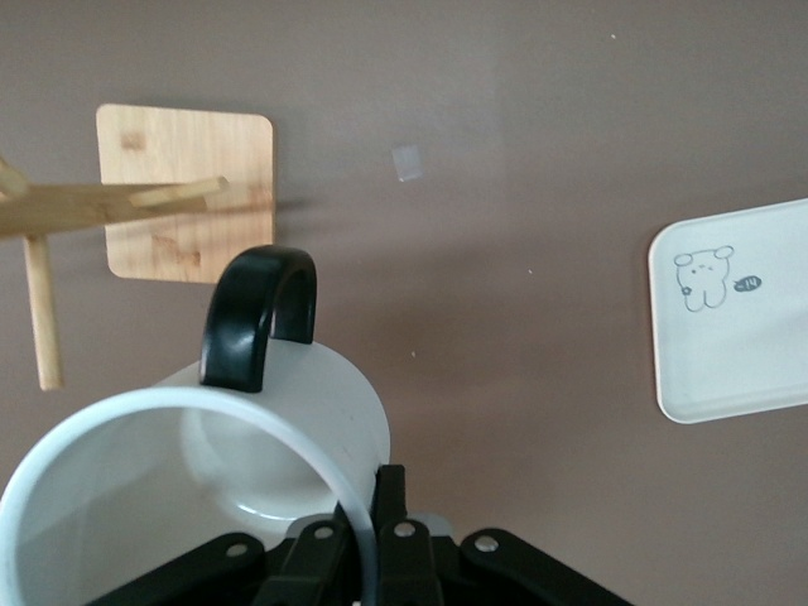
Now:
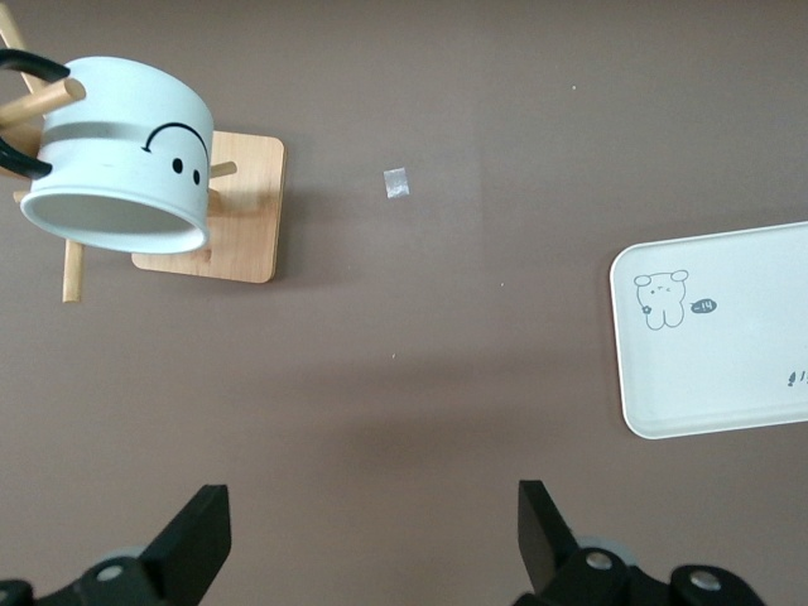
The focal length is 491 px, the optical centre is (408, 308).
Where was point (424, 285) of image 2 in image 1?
[444, 277]
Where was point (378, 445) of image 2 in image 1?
[401, 445]
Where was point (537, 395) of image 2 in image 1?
[567, 386]
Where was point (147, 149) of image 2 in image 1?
moved
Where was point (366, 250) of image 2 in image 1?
[377, 242]
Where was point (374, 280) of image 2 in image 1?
[388, 275]
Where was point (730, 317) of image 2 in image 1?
[775, 294]
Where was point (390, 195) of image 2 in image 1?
[401, 177]
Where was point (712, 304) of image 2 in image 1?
[757, 282]
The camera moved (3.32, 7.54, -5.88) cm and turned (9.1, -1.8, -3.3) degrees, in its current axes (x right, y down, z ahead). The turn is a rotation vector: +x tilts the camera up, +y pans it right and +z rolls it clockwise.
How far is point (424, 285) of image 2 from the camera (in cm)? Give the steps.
Same point in image 1: (444, 277)
Lens distortion: small
Without the rotation = (444, 277) rotated by (-9.1, 1.8, 3.3) degrees = (459, 358)
Parallax in y = 358 - 285 = 73 px
Pixels from centre = 358 - 308 = 50 px
Depth = (focal length * move down - pixels from centre * move ahead) / parallax = (491 * 7.54 - 50 * (-5.88)) / 73 = (3702.14 - (-294)) / 73 = 3996.14 / 73 = 54.7 cm
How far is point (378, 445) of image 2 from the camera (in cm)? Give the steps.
Same point in image 1: (401, 445)
Lens distortion: small
Without the rotation = (401, 445) rotated by (-9.1, 1.8, 3.3) degrees = (406, 533)
Parallax in y = 533 - 445 = 88 px
Pixels from centre = 533 - 308 = 225 px
Depth = (focal length * move down - pixels from centre * move ahead) / parallax = (491 * 7.54 - 225 * (-5.88)) / 88 = (3702.14 - (-1323)) / 88 = 5025.14 / 88 = 57.1 cm
